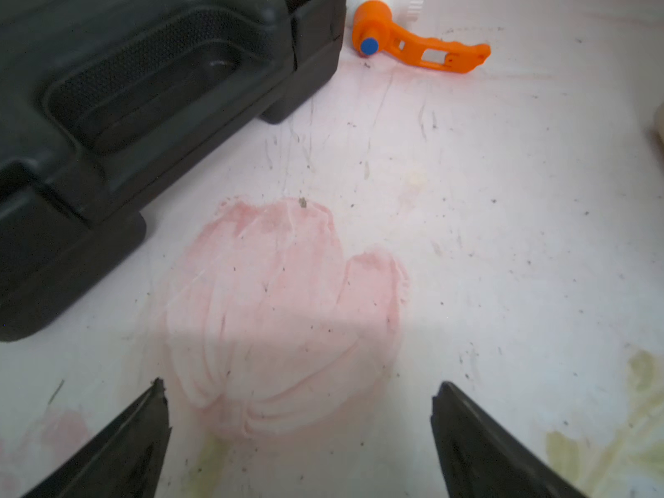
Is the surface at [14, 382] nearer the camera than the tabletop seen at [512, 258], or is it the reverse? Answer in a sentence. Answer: The surface at [14, 382] and the tabletop seen at [512, 258] differ in depth, and the closer of them is the surface at [14, 382].
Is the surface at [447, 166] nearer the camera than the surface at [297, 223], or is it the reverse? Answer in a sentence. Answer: The surface at [447, 166] and the surface at [297, 223] differ in depth, and the closer of them is the surface at [297, 223].
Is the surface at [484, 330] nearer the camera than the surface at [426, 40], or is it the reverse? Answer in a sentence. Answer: The surface at [484, 330] and the surface at [426, 40] differ in depth, and the closer of them is the surface at [484, 330].
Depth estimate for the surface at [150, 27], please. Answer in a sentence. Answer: The distance from the camera to the surface at [150, 27] is 11.2 cm.
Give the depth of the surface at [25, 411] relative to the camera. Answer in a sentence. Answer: The distance between the camera and the surface at [25, 411] comes out to 9.7 cm.
